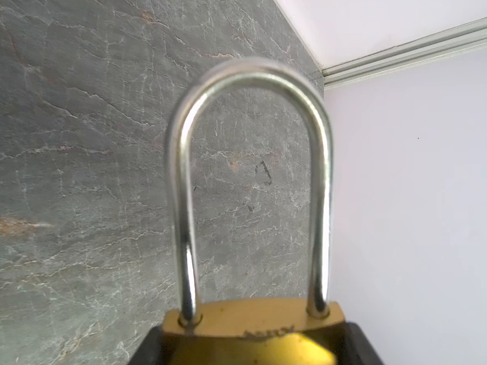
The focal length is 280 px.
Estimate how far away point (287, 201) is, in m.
0.49
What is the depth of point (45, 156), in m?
0.20
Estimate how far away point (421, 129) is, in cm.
58.7
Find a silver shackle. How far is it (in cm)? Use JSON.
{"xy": [260, 72], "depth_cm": 6.9}
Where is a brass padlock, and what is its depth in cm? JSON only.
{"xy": [252, 358], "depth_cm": 7.4}
